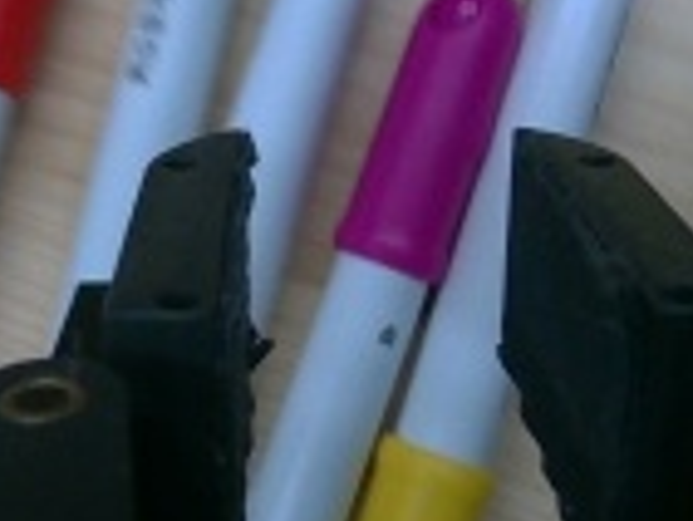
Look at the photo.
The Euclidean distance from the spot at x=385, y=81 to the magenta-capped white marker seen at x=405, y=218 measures 3 centimetres.
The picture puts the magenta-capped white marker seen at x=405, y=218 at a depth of 16 centimetres.
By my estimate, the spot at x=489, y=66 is 16 centimetres from the camera.
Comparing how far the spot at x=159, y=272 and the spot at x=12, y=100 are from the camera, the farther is the spot at x=12, y=100.
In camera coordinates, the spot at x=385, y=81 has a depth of 17 centimetres.
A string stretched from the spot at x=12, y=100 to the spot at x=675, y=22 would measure 11 centimetres.
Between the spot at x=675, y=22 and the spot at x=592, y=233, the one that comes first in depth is the spot at x=592, y=233.
